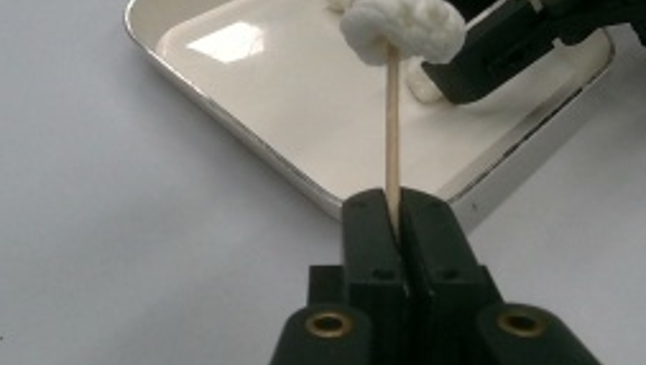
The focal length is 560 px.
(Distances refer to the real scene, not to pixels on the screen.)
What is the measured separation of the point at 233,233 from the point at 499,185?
9.1 cm

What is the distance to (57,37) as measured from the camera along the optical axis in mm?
229

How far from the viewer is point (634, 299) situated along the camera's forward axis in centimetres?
16.2

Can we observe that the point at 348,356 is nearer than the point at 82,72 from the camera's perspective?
Yes

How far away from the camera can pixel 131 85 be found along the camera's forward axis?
213mm

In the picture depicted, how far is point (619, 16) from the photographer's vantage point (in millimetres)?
165

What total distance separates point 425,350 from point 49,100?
7.06 inches

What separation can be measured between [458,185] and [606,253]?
5.1 cm

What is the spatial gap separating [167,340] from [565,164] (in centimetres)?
14.7

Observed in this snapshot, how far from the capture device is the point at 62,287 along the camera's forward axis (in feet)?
0.51

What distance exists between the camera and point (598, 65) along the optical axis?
217 millimetres

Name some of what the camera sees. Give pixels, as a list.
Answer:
- puffy white marshmallow (394,19)
- thin wooden skewer (391,116)

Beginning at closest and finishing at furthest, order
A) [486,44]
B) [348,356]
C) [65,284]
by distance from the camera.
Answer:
[348,356] < [65,284] < [486,44]

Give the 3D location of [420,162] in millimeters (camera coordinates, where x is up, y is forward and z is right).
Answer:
(7, 191, 34)

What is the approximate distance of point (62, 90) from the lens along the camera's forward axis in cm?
20.9

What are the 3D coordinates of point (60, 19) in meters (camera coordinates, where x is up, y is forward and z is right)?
(0.069, 0.238, -0.111)

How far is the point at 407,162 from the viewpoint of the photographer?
191 mm

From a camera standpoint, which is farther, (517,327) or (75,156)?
(75,156)
